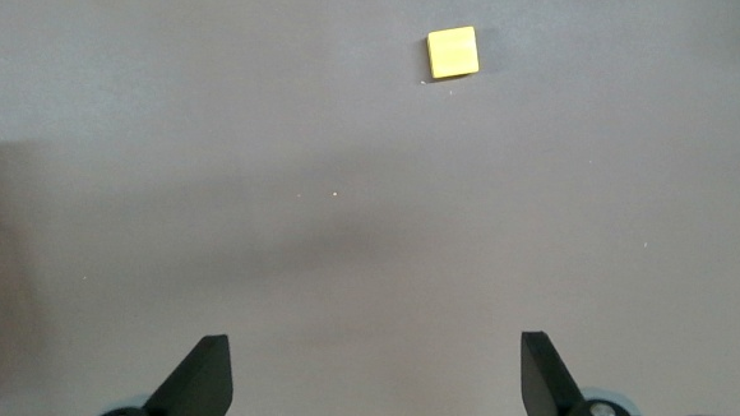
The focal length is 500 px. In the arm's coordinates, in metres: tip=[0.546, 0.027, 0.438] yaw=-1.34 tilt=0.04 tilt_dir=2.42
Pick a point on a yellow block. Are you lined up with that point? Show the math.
Yellow block: at (452, 46)
Where the gripper would land: (408, 160)
Error right in the picture ≈ 0.051 m
Error up in the picture ≈ 0.132 m
Picture right, in the arm's axes = (cos(yaw), sin(yaw)) = (cos(-1.34), sin(-1.34)) = (0.229, -0.973)
Picture up, in the arm's axes = (-sin(yaw), cos(yaw)) = (0.973, 0.229)
Move = error right × picture right + error up × picture up = 0.051 × (0.229, -0.973) + 0.132 × (0.973, 0.229) = (0.140, -0.019) m
Goal = tip + move = (0.546, 0.027) + (0.140, -0.019) = (0.686, 0.008) m
Length of the move = √(0.140² + (-0.019)²) = 0.141 m
Lined up (within 0.02 m)? 0.141 ≥ 0.02, so no
